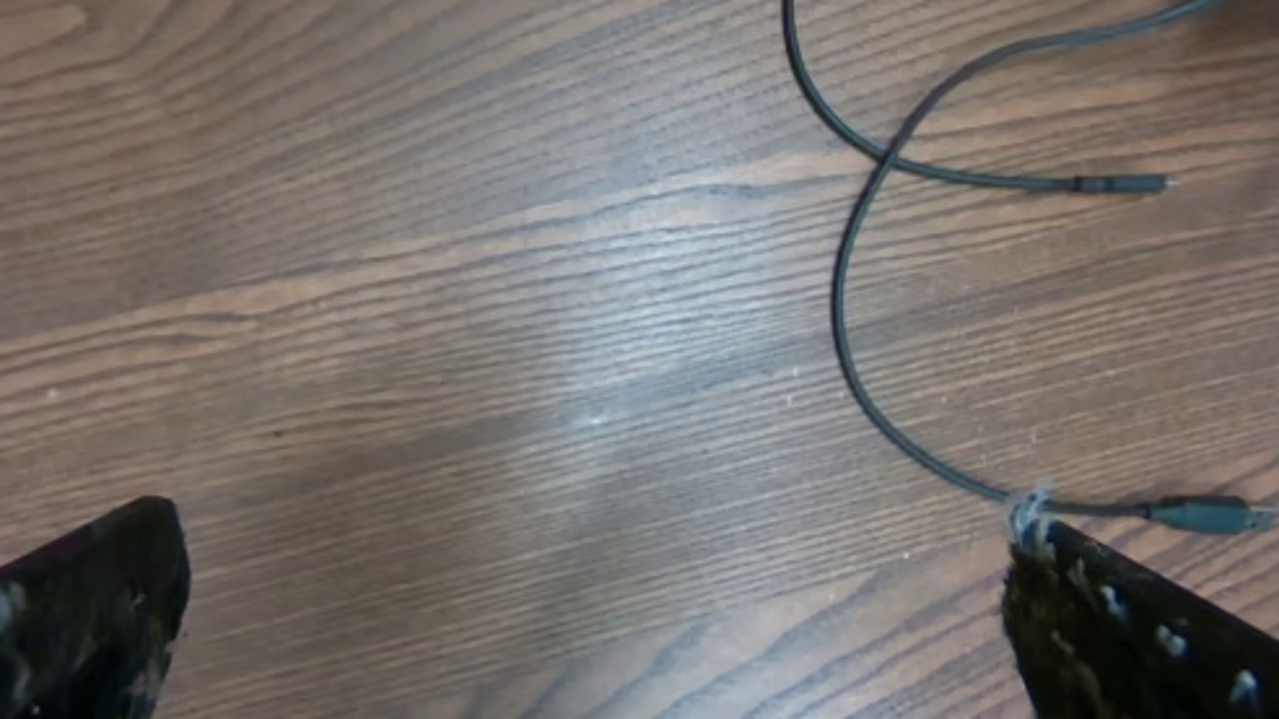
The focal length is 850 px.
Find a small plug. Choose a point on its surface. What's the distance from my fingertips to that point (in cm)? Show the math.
Where the fingertips would meet: at (601, 552), depth ≈ 9.5 cm
Small plug: at (1192, 512), depth ≈ 32.4 cm
Ahead = object depth - fingertip depth = 32.4 - 9.5 = 22.9 cm
Right of the fingertips ≈ 22.6 cm
Down from the fingertips ≈ 6.7 cm
Total distance = √(ahead² + right² + down²) = √(22.9² + 22.6² + 6.7²) = 32.9 cm
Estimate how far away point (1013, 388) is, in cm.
33.1
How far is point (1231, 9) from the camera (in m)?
0.36
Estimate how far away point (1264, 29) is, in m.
0.36
